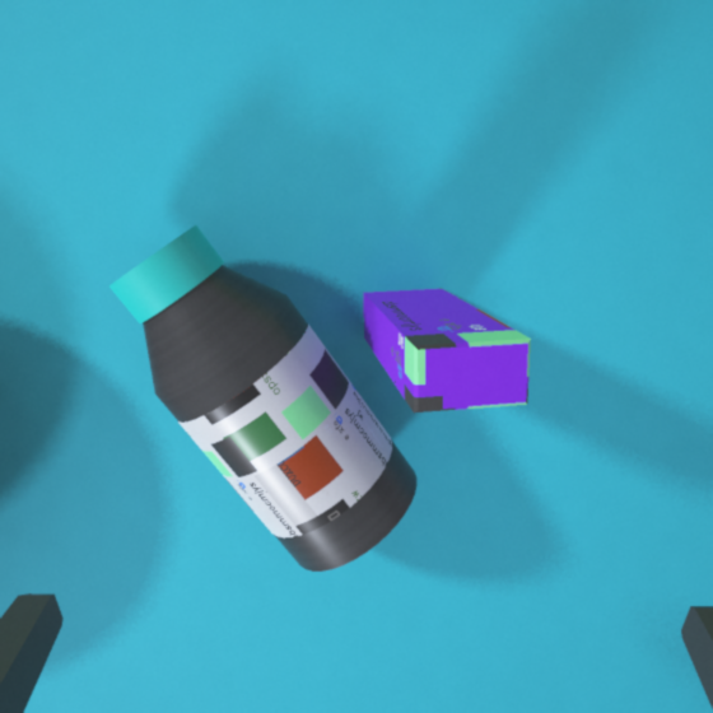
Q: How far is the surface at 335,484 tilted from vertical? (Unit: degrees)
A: 77°.
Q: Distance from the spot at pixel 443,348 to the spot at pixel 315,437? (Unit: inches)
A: 2.1 inches.
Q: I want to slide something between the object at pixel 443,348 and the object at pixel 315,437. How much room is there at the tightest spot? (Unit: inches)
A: 0.4 inches.
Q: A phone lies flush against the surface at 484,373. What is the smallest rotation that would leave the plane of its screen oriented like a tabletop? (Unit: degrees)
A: 0°.
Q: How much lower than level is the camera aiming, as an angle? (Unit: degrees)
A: 73°.
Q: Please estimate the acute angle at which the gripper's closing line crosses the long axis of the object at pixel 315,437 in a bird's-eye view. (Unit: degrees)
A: 56°.
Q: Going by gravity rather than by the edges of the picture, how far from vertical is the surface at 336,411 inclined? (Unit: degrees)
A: 44°.
